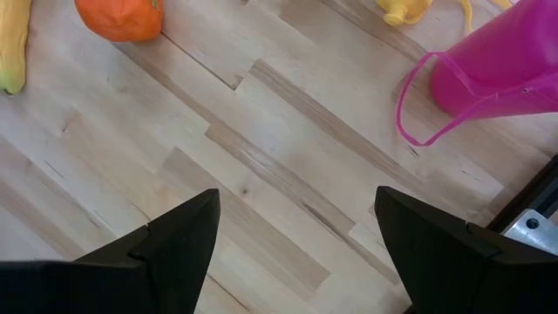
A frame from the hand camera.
[request] sideways and vertical correction to aim the gripper at the pink bottle?
Options: left by 12 cm, down by 4 cm | left by 12 cm, up by 4 cm | right by 12 cm, down by 4 cm | right by 12 cm, up by 4 cm
[reply] right by 12 cm, up by 4 cm
[request] Would the gripper still be short of the pink bottle after advancing 20 cm in the direction it points?
Options: Yes | No
[reply] No
